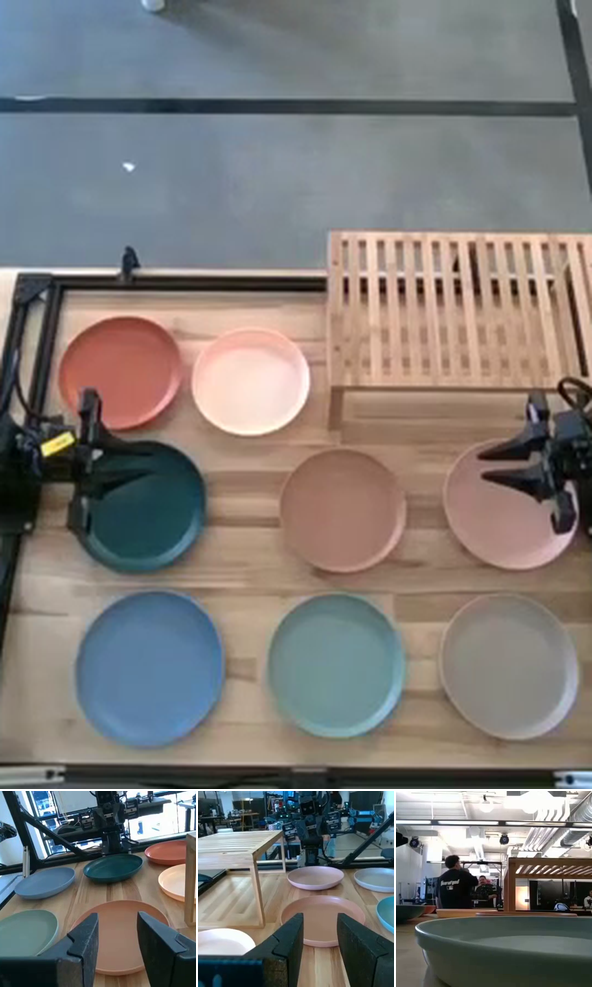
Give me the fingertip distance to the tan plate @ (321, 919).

30.6 cm

